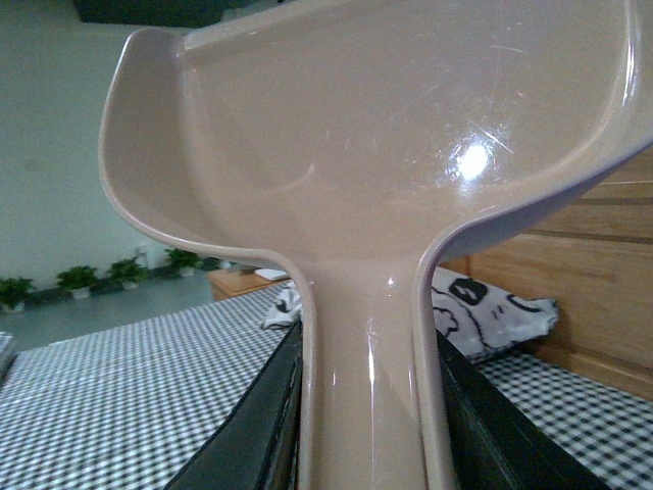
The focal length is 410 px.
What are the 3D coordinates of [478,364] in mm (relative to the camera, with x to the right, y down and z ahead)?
(281, 211, 750)

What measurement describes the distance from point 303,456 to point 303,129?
0.502 ft

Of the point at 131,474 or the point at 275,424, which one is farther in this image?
the point at 131,474

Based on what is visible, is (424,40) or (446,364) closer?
(446,364)

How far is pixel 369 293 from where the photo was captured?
0.098m

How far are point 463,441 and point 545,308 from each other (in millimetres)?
752

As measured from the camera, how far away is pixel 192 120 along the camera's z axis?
0.214m

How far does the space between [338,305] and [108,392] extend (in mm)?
917

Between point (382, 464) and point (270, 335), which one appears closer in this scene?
point (382, 464)

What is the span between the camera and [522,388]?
0.682 meters

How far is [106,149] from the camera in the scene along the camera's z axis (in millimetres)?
168

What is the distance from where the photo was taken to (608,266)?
0.641 m

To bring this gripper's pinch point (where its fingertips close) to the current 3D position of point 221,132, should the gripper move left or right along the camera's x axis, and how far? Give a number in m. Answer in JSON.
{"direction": "left", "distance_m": 0.063}

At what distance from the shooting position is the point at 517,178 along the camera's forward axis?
0.151 meters

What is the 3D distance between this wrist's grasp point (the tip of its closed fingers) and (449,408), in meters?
0.031

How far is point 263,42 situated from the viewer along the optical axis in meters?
0.211

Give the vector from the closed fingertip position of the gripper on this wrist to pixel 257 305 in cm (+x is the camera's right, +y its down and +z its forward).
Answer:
(-22.9, 15.5, 120.7)

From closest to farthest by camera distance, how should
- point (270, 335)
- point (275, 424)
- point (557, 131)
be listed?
point (275, 424) → point (557, 131) → point (270, 335)

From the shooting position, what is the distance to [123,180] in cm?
16.4

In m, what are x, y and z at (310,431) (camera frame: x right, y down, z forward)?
(-0.003, 0.034, 0.076)

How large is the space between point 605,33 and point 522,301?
2.210 feet

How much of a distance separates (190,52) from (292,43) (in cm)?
6.2

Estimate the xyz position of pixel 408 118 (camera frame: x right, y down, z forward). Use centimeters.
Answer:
(3.6, -5.7, 17.6)

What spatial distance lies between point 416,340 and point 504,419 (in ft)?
0.069

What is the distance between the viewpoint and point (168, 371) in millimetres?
914

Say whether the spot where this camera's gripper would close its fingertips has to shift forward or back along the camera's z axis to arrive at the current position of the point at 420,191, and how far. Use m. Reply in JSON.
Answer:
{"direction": "forward", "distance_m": 0.058}

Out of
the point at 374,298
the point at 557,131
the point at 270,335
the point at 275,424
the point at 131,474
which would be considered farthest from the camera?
the point at 270,335
